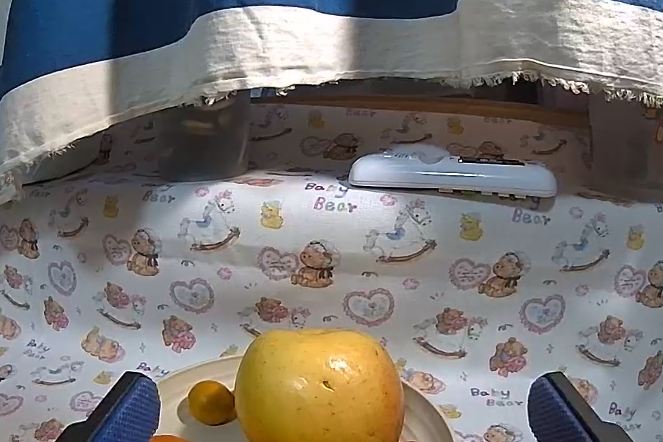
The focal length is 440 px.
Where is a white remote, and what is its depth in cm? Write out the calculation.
Location: (449, 177)
Opposite edges: (352, 162), (555, 177)
Size in pixels = √((555 − 352)² + (177 − 162)²) = 204 px
Actual size ≈ 13.5 cm
Distance = focal length × actual size / size in pixels = 440 × 13.5 / 204 = 29.1 cm
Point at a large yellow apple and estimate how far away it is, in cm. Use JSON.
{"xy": [320, 412], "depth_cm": 18.5}
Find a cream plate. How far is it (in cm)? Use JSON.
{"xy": [434, 434], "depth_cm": 23.6}
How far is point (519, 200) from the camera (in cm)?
28.0
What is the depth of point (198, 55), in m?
0.22
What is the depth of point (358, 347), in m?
0.21
